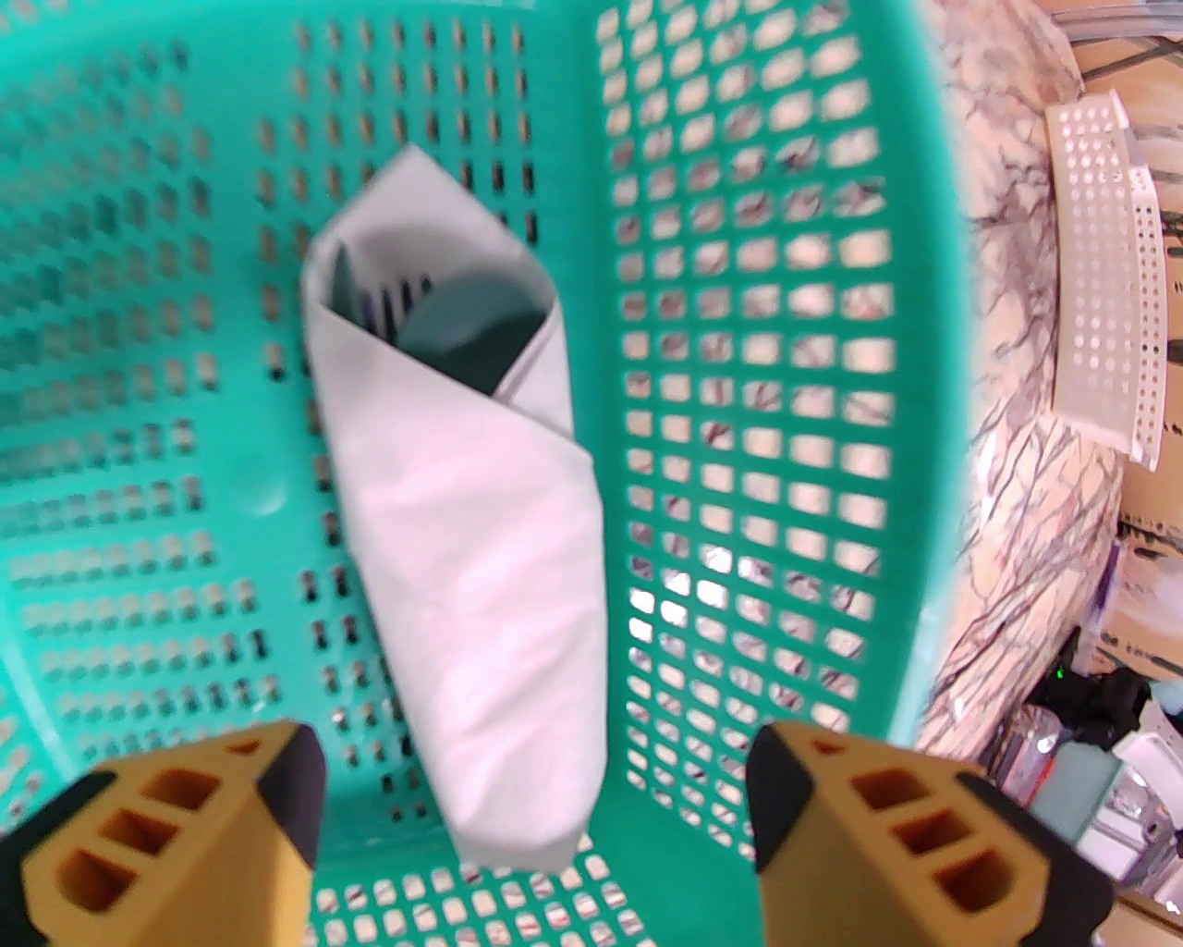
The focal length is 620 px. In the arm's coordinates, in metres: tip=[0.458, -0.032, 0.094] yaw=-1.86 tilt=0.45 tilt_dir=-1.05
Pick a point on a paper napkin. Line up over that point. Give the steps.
Paper napkin: at (462, 556)
Going straight down, the gripper lands at: (429, 606)
Gap right in the image ≈ 0.009 m
Gap up in the image ≈ 0.013 m
Image right, in the arm's axes = (cos(yaw), sin(yaw)) = (cos(-1.86), sin(-1.86)) = (-0.285, -0.958)
Image up, in the arm's axes = (-sin(yaw), cos(yaw)) = (0.958, -0.285)
Move = gap right · image right + gap up · image up = 0.009 · (-0.285, -0.958) + 0.013 · (0.958, -0.285) = (0.010, -0.012) m
Goal = tip + move = (0.458, -0.032) + (0.010, -0.012) = (0.468, -0.044) m
Distance to move = √(0.010² + (-0.012)²) = 0.016 m
Lined up before the move (within 0.02 m)? 0.016 < 0.02, so yes
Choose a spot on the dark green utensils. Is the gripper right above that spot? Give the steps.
Dark green utensils: at (467, 325)
Going straight down, the gripper lands at: (429, 606)
Gap right in the image ≈ 0.012 m
Gap up in the image ≈ 0.067 m
Image right, in the arm's axes = (cos(yaw), sin(yaw)) = (cos(-1.86), sin(-1.86)) = (-0.285, -0.958)
Image up, in the arm's axes = (-sin(yaw), cos(yaw)) = (0.958, -0.285)
Move = gap right · image right + gap up · image up = 0.012 · (-0.285, -0.958) + 0.067 · (0.958, -0.285) = (0.061, -0.031) m
Goal = tip + move = (0.458, -0.032) + (0.061, -0.031) = (0.519, -0.063) m
Distance to move = √(0.061² + (-0.031)²) = 0.068 m
Lined up (within 0.02 m)? 0.068 ≥ 0.02, so no
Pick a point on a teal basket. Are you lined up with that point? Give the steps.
Teal basket: at (767, 278)
Going straight down, the gripper lands at: (429, 606)
Gap right in the image ≈ 0.065 m
Gap up in the image ≈ 0.078 m
Image right, in the arm's axes = (cos(yaw), sin(yaw)) = (cos(-1.86), sin(-1.86)) = (-0.285, -0.958)
Image up, in the arm's axes = (-sin(yaw), cos(yaw)) = (0.958, -0.285)
Move = gap right · image right + gap up · image up = 0.065 · (-0.285, -0.958) + 0.078 · (0.958, -0.285) = (0.056, -0.084) m
Goal = tip + move = (0.458, -0.032) + (0.056, -0.084) = (0.514, -0.116) m
Distance to move = √(0.056² + (-0.084)²) = 0.101 m
Lined up (within 0.02 m)? 0.101 ≥ 0.02, so no
